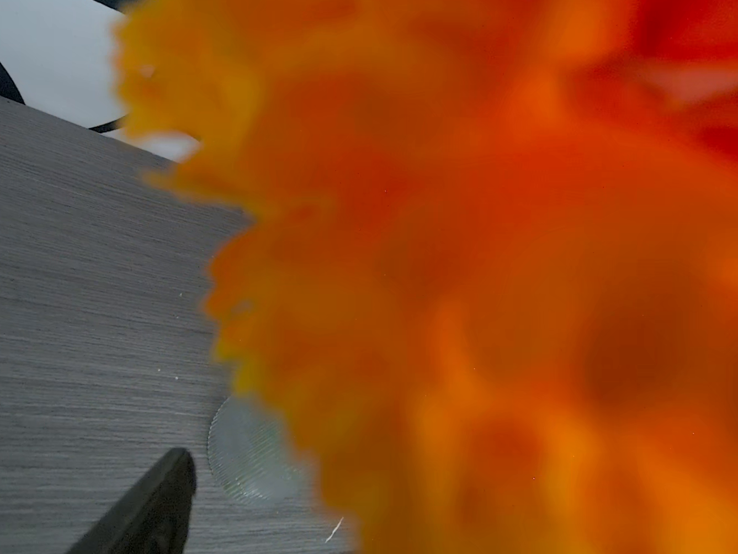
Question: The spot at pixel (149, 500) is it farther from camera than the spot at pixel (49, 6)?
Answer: No

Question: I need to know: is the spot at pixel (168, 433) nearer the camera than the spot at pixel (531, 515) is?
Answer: No

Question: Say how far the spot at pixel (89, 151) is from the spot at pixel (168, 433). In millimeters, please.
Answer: Estimated: 277 mm.

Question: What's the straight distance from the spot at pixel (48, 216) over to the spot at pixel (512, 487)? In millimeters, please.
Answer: That's roughly 383 mm.

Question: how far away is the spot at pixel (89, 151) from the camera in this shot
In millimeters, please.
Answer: I'd say 343 mm.

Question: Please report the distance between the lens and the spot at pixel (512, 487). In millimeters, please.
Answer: 84 mm.

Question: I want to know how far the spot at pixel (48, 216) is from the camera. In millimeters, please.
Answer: Maybe 291 mm.

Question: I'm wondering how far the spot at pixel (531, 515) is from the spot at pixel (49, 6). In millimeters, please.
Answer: My estimate is 449 mm.

